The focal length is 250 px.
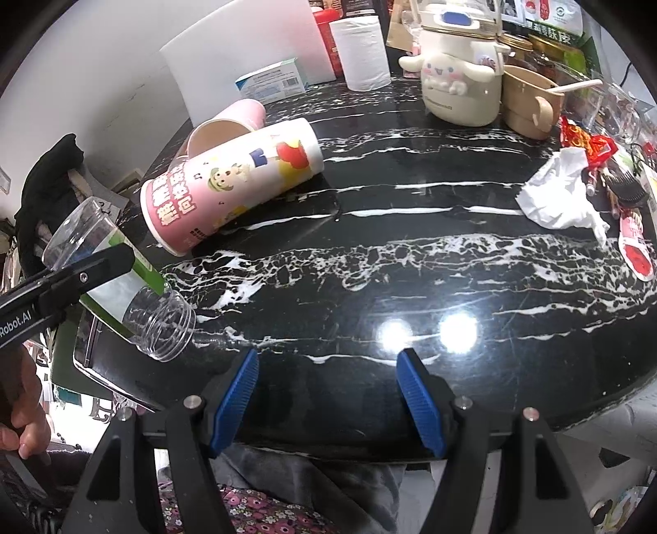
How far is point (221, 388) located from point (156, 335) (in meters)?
0.120

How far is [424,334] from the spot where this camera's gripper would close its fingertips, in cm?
6.4

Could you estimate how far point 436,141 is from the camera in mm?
223

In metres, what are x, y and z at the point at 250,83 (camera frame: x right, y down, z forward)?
(-0.141, -0.371, 0.343)

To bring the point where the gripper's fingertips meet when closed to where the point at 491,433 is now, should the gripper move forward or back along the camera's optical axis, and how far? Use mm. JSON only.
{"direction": "back", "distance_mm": 70}

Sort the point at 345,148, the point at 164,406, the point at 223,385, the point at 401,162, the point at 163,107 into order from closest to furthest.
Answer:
the point at 223,385 → the point at 164,406 → the point at 401,162 → the point at 345,148 → the point at 163,107

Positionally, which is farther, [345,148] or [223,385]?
[345,148]

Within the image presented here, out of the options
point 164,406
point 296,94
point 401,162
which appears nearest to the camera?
point 164,406

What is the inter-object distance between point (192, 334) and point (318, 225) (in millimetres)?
146

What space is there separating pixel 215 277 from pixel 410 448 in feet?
0.683

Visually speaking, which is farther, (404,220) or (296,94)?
(296,94)

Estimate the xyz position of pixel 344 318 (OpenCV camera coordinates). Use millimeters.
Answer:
(12, 24, 168)

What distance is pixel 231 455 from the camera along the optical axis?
285 millimetres

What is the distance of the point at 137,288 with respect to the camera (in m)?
0.135

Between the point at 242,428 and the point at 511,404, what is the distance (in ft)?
0.600

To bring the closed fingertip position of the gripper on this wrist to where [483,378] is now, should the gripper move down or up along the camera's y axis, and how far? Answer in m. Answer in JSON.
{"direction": "down", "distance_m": 0.022}

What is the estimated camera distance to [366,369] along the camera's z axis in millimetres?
150

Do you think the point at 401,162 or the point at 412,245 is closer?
the point at 412,245

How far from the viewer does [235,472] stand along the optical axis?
0.870 feet

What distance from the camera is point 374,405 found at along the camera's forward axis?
0.138m

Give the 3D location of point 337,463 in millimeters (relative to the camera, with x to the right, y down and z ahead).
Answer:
(16, 261, 297)

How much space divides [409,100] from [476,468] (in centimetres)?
39.6

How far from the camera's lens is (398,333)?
0.154 metres

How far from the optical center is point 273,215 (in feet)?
0.758

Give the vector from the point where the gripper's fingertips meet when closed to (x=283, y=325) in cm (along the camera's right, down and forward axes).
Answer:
(-3.2, -0.6, 4.9)

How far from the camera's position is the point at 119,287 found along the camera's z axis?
4.74 inches

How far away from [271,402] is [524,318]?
183mm
